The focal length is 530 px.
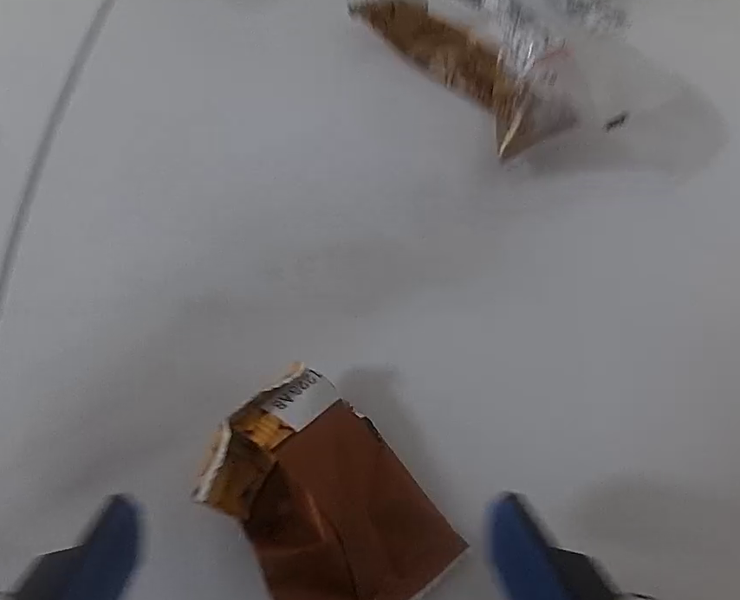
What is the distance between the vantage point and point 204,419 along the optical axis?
0.455ft

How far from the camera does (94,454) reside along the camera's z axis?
0.426 feet

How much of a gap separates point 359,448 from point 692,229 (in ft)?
0.549

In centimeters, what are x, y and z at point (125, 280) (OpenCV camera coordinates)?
(-7.5, -0.8, 15.3)

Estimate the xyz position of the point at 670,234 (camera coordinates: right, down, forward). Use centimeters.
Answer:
(12.1, -2.9, 19.0)

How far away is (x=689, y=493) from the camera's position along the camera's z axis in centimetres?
14.7

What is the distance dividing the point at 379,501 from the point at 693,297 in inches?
5.67

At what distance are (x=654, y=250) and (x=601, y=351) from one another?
5.4cm

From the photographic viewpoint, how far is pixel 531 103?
0.177 metres

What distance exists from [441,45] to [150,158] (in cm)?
12.0

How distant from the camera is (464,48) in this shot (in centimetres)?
19.5

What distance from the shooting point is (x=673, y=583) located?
0.440 ft

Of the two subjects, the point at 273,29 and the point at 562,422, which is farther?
the point at 273,29

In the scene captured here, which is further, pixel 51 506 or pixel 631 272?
pixel 631 272

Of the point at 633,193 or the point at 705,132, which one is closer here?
the point at 633,193

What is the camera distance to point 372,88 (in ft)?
0.651

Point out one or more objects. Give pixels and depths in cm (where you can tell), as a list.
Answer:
- torn brown wrapper [331,529]: 11.5 cm
- white round table [228,225]: 16.5 cm
- clear snack bag [489,51]

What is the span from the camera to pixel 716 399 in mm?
163
